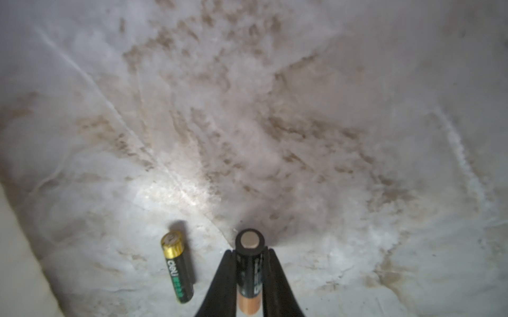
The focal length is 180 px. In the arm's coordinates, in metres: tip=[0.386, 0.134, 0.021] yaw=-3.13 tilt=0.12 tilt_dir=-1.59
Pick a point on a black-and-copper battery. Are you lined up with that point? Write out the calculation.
Black-and-copper battery: at (248, 274)
Going straight down, the gripper lands at: (251, 259)
Gap right in the picture ~ -0.001 m
Gap up in the picture ~ 0.003 m
Picture right, in the arm's axes = (cos(yaw), sin(yaw)) = (cos(-3.13), sin(-3.13)) = (-1.000, -0.012)
Picture up, in the arm's axes = (-sin(yaw), cos(yaw)) = (0.012, -1.000)
Move = gap right * picture right + gap up * picture up = -0.001 * (-1.000, -0.012) + 0.003 * (0.012, -1.000) = (0.001, -0.003) m
Goal = tip + move = (0.386, 0.134) + (0.001, -0.003) = (0.387, 0.131) m
Distance to move = sqrt(0.001**2 + (-0.003)**2) = 0.003 m
Lined up (within 0.02 m)? 0.003 < 0.02, so yes
